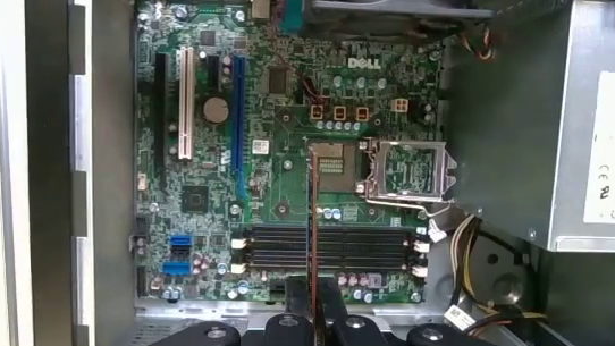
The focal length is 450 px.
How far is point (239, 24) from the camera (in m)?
0.352
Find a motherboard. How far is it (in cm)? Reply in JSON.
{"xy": [239, 95], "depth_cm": 35.1}
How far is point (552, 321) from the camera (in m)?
0.370
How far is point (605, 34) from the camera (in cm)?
22.3
